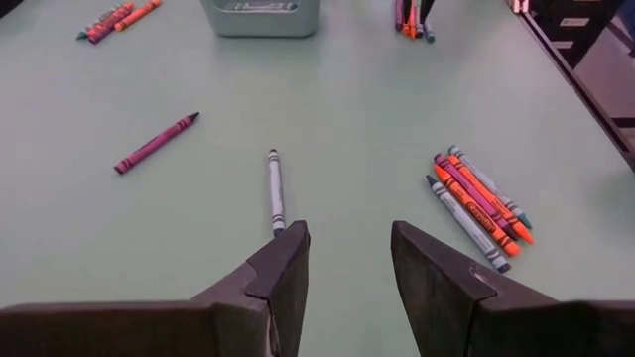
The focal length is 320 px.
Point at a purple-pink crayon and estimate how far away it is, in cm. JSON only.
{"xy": [133, 159], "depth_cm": 29.0}
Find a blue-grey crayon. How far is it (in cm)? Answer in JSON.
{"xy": [481, 241], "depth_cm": 24.0}
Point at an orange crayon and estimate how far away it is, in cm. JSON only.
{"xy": [510, 247], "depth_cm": 23.6}
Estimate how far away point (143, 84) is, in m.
0.366
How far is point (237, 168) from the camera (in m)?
0.294
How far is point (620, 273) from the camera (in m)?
0.234
